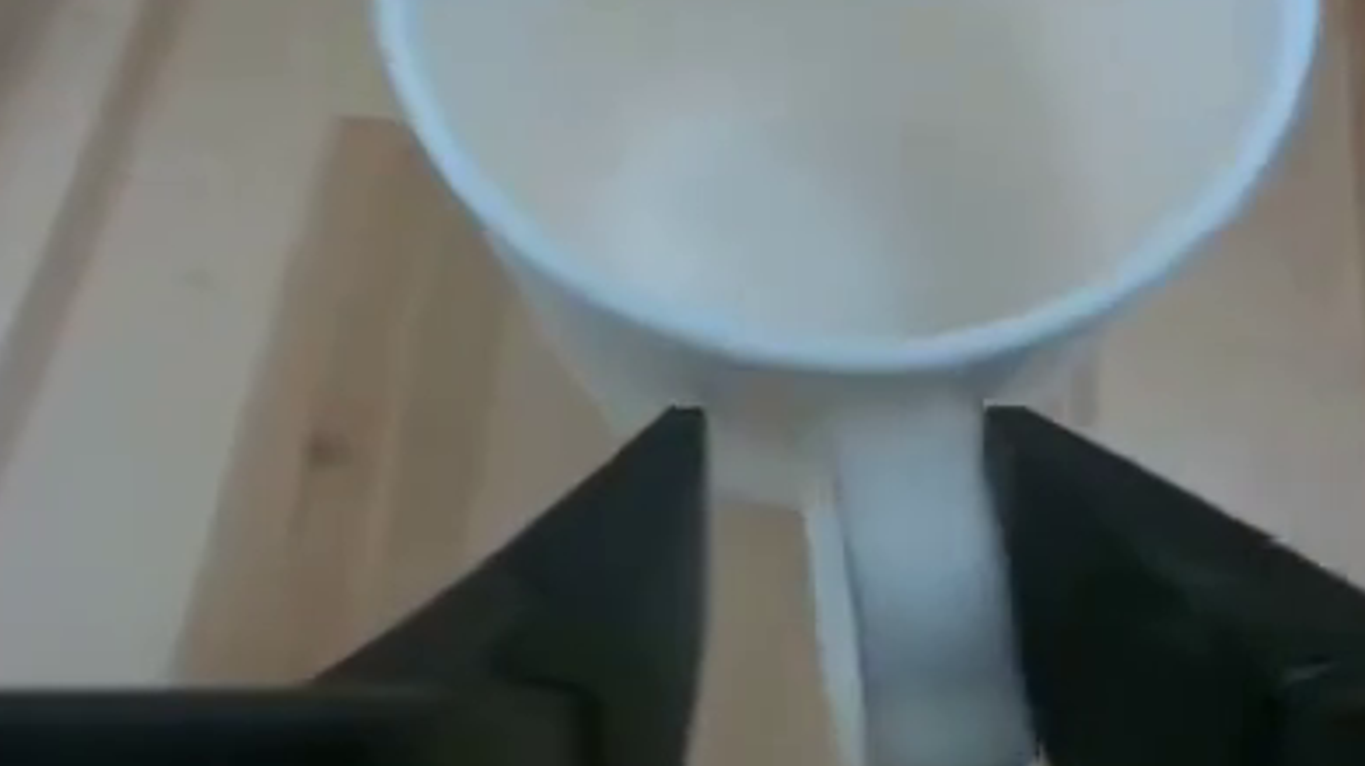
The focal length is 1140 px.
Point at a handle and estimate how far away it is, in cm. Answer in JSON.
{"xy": [908, 547], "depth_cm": 9.8}
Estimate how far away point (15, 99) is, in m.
0.198
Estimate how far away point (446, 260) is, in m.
0.184
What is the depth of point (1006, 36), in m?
0.144
